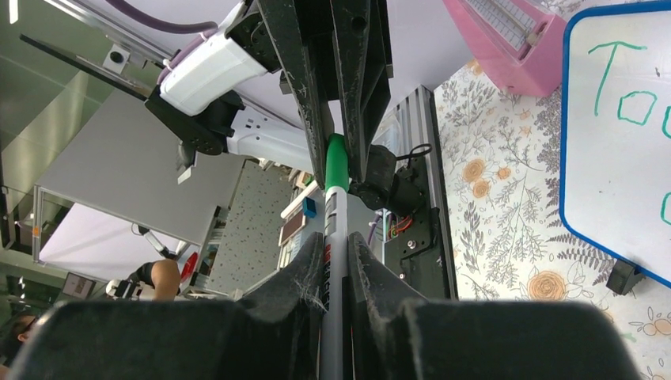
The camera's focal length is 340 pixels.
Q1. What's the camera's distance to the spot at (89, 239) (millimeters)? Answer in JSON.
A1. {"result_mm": 2920}

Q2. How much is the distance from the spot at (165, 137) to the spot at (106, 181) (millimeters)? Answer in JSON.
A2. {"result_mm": 474}

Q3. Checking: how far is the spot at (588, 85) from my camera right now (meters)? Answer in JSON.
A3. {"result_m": 0.270}

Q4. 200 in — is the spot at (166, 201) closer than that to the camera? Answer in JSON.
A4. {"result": true}

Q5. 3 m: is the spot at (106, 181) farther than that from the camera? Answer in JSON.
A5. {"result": false}

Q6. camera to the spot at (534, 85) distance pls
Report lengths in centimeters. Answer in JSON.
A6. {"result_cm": 46.8}

